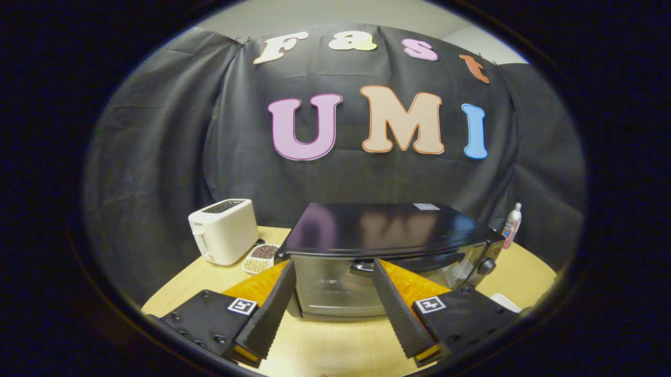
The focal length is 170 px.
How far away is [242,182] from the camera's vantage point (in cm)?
66.8

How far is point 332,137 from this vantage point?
2.052ft

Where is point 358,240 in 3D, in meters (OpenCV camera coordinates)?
(0.024, 0.064, 0.207)

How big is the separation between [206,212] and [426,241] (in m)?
0.514

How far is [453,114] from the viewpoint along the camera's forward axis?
562 millimetres

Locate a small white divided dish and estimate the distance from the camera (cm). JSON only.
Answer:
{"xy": [259, 258], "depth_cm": 40.9}

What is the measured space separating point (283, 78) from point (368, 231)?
777 mm

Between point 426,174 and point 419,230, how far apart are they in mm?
504

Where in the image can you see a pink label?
[515,226]

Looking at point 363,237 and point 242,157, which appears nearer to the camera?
point 363,237

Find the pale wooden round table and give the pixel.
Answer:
[336, 346]

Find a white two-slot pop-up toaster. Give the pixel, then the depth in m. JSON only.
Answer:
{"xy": [224, 230], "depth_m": 0.360}

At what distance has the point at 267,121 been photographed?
611mm

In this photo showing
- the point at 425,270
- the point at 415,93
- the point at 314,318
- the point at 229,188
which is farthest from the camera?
the point at 229,188

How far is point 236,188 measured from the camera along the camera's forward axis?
0.672 meters

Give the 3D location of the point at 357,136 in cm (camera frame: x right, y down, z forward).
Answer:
(6.9, -25.7, 61.9)

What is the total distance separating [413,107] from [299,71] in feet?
1.721

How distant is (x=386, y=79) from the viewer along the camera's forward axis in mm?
541

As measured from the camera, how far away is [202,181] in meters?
0.629

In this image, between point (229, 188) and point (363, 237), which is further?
point (229, 188)

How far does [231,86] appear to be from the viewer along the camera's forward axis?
0.545 meters
